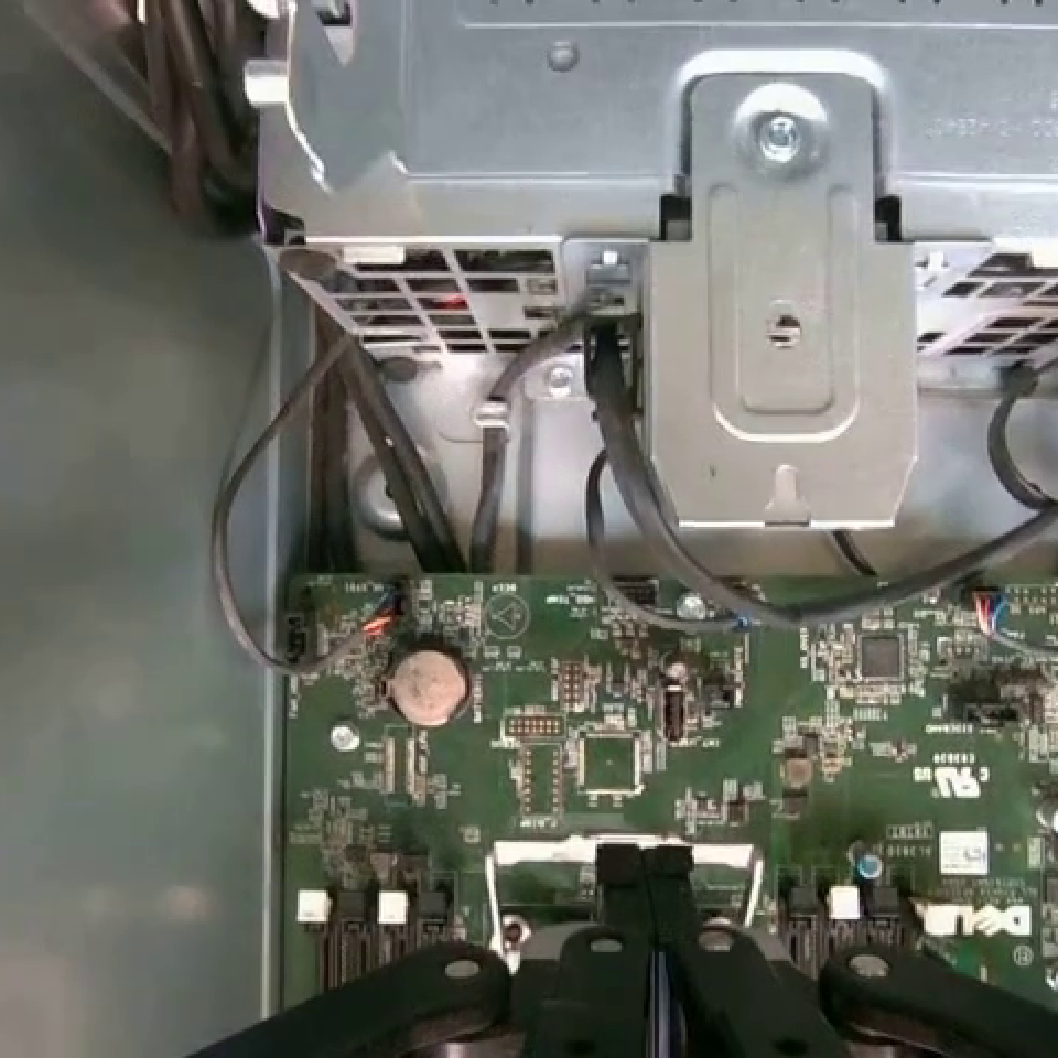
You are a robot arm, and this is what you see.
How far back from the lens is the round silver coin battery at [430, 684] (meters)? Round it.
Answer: About 0.23m.
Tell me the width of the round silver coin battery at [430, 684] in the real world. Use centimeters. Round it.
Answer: Maybe 2cm.
